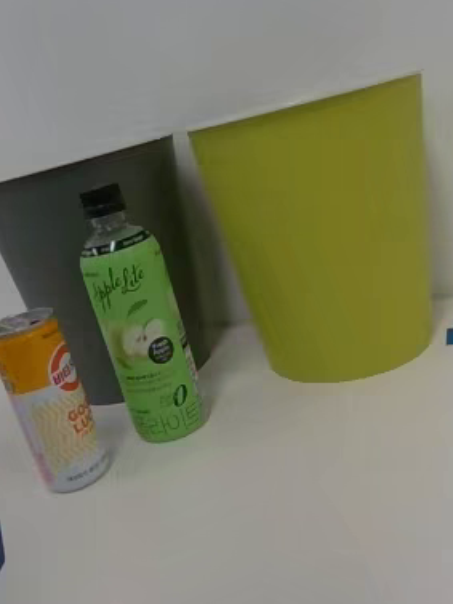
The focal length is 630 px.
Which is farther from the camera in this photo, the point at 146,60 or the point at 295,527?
the point at 146,60

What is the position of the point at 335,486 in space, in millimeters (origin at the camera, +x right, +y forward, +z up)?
(70, 396, -119)

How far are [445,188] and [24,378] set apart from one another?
43.3 centimetres

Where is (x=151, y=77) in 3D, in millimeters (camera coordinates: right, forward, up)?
(-75, 643, 223)

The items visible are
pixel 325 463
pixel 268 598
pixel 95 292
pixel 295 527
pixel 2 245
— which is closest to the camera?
pixel 268 598

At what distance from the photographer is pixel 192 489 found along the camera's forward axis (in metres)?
0.43

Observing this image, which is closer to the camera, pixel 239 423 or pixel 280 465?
pixel 280 465

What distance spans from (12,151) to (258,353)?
35.3cm

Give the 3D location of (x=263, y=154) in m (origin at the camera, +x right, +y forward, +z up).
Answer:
(0.027, 0.467, 0.107)

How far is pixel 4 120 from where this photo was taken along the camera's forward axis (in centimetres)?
69.3

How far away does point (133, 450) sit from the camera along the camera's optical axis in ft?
1.67

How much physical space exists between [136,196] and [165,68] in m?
0.17

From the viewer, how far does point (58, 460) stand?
45.9cm

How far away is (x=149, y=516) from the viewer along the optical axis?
0.41 m

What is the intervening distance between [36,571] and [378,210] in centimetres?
35.2

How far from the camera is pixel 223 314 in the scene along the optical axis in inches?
29.01

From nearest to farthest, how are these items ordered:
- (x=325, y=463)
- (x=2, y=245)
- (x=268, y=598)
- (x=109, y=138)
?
(x=268, y=598) < (x=325, y=463) < (x=2, y=245) < (x=109, y=138)

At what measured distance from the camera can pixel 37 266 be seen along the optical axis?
554 mm

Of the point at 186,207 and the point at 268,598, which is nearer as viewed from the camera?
the point at 268,598

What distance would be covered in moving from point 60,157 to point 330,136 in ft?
1.17

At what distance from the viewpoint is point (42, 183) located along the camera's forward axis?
1.692 ft

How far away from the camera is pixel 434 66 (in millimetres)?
582

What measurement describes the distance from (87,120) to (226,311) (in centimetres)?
25.6
